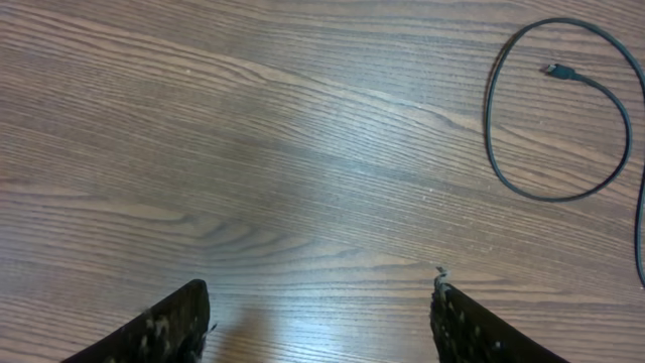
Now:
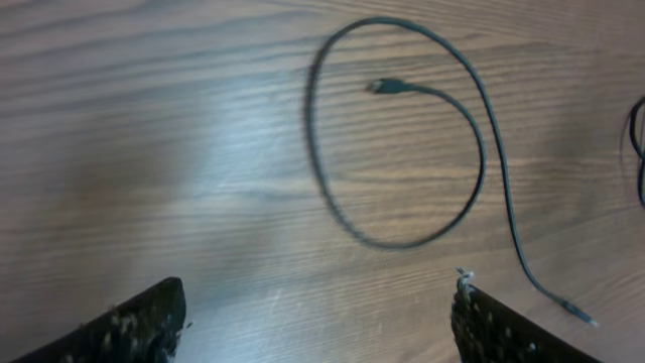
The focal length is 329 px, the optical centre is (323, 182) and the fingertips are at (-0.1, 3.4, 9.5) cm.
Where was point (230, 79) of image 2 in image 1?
[449, 40]
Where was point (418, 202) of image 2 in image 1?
[554, 167]
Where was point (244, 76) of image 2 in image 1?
[458, 40]
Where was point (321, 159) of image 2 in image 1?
[490, 110]
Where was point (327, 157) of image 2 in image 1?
[494, 110]
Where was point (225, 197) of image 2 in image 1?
[422, 112]
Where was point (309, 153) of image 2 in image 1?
[484, 104]
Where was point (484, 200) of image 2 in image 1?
[616, 189]
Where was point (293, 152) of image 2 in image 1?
[474, 100]
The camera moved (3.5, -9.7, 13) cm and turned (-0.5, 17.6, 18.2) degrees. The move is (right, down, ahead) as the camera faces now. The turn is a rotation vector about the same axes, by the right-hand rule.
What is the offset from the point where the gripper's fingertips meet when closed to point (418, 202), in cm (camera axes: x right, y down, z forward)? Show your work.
Match in image 1: (554, 167)
Lens distortion: small
With the camera's turn undone = (554, 167) rotated by (0.5, -17.6, -18.2) degrees = (414, 119)
Parallax in y = 119 − 202 = -83 px
Pixels from centre = 119 − 182 = -63 px
Depth = (focal length × move down − pixels from centre × move ahead) / parallax = (329 × (-9.7) − (-63) × 13) / (-83) = (-3191.3 − (-819)) / (-83) = -2372.3 / (-83) = 28.6 cm
Right of the camera = (x − centre x) × depth / focal length = (418 − 323) × 28.6 / 329 = 8.3 cm
Down from the camera = (y − centre y) × depth / focal length = (202 − 182) × 28.6 / 329 = 1.7 cm
Offset = (right, down, depth) − fingertips = (8.3, 1.7, 28.6) − (-0.1, 3.4, 9.5) = (8.4, -1.7, 19.1) cm
Between the fingers? no
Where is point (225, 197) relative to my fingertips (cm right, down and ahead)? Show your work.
Match in image 1: (422, 112)
Lens distortion: small
With the camera's turn undone = (422, 112) rotated by (0.5, -17.6, -18.2) degrees = (294, 100)
Parallax in y = 100 − 197 = -97 px
Pixels from centre = 100 − 182 = -82 px
Depth = (focal length × move down − pixels from centre × move ahead) / parallax = (329 × (-9.7) − (-82) × 13) / (-97) = (-3191.3 − (-1066)) / (-97) = -2125.3 / (-97) = 21.9 cm
Right of the camera = (x − centre x) × depth / focal length = (225 − 323) × 21.9 / 329 = -6.5 cm
Down from the camera = (y − centre y) × depth / focal length = (197 − 182) × 21.9 / 329 = 1.0 cm
Offset = (right, down, depth) − fingertips = (-6.5, 1.0, 21.9) − (-0.1, 3.4, 9.5) = (-6.4, -2.4, 12.4) cm
Between the fingers? no
